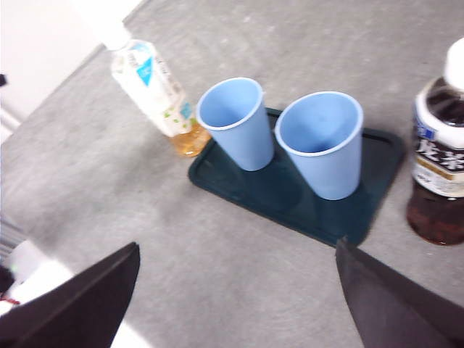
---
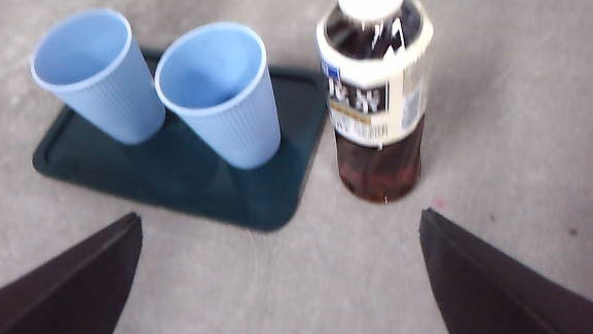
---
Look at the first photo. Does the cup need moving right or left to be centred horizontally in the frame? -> Left
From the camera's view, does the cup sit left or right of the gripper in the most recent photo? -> Left
